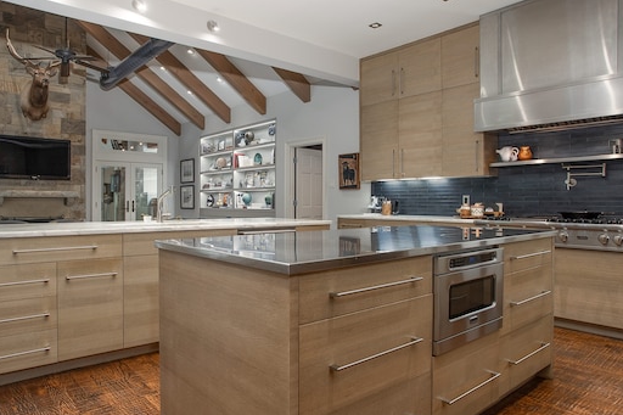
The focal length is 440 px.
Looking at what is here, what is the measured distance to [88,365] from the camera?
282cm

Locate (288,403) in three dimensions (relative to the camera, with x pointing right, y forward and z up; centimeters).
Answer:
(-7, 126, -56)

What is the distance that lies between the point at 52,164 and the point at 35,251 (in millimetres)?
5110

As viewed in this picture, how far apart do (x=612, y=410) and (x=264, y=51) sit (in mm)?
4317

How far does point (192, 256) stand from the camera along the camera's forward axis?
1.70 m

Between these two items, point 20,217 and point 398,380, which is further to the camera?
point 20,217

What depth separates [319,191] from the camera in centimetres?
800

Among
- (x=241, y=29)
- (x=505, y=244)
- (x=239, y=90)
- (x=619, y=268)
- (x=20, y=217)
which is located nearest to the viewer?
(x=505, y=244)

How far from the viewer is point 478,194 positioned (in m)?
5.16

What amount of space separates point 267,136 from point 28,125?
3901 mm

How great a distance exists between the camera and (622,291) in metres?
3.58

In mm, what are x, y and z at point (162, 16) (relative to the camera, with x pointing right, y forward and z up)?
(-1399, 4126, 1787)

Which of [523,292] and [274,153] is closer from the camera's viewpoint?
[523,292]

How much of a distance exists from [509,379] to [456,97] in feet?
11.3

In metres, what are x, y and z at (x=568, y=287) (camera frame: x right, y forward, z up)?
(2.16, 3.88, -0.68)

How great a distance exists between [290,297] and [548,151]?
4143 millimetres

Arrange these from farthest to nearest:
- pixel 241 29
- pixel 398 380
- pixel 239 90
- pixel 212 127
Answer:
pixel 212 127 > pixel 239 90 > pixel 241 29 > pixel 398 380

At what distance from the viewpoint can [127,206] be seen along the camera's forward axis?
983 cm

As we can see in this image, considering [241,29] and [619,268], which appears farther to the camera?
[241,29]

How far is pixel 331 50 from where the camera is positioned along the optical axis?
565cm

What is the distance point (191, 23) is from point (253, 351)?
3847mm

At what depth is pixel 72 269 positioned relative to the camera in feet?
8.70

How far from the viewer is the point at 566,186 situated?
4454mm
